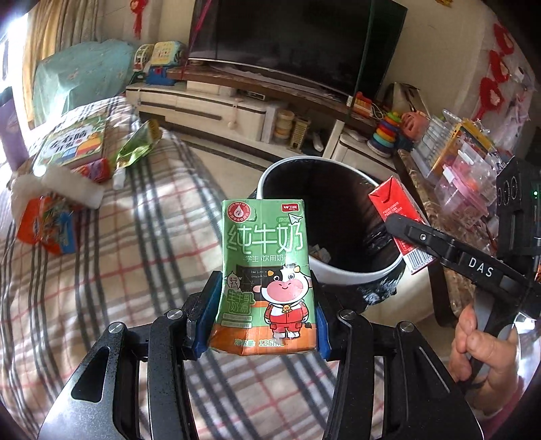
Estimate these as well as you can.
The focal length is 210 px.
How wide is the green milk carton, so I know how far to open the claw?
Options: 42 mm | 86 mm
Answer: 42 mm
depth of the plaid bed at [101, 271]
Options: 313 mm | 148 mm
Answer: 148 mm
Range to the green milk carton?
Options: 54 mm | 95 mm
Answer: 95 mm
